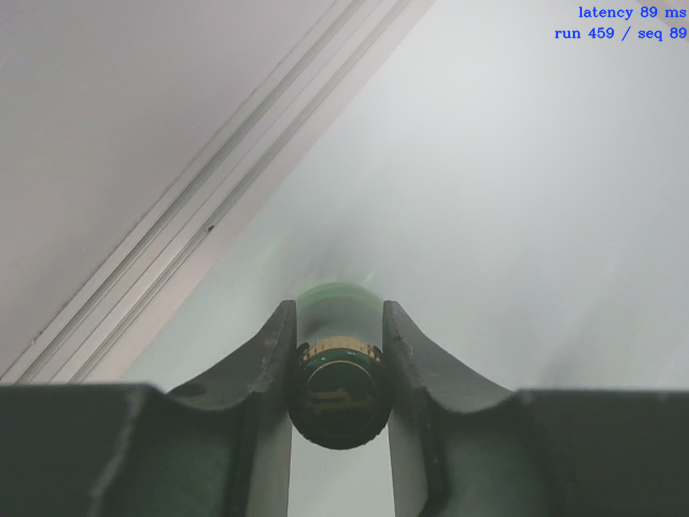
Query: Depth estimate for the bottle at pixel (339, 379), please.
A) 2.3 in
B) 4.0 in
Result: B) 4.0 in
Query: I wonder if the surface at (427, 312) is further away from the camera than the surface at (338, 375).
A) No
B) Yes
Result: B) Yes
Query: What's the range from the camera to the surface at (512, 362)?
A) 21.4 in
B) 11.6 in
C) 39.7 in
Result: B) 11.6 in
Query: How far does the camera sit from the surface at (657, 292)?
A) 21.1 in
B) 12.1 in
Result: B) 12.1 in
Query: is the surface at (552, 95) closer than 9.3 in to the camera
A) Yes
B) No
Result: B) No
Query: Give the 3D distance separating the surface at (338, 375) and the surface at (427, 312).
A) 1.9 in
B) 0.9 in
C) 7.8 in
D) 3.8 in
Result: C) 7.8 in
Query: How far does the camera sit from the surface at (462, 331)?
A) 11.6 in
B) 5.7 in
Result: A) 11.6 in
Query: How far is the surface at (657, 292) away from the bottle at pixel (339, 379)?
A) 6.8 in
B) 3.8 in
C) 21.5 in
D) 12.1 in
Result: D) 12.1 in
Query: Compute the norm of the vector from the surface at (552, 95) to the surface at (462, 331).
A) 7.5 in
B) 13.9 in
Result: A) 7.5 in
